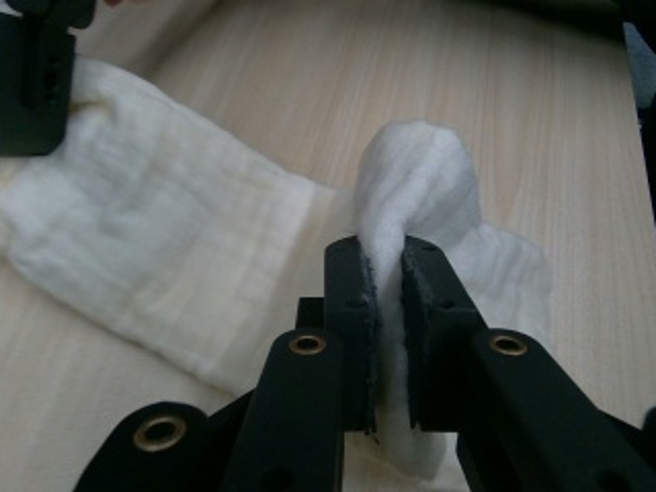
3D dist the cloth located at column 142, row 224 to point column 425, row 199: 9.0 centimetres
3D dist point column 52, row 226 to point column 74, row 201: 1.0 centimetres
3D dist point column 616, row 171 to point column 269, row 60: 16.8 centimetres
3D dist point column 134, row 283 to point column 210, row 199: 4.0 centimetres
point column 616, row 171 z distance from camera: 19.9 centimetres
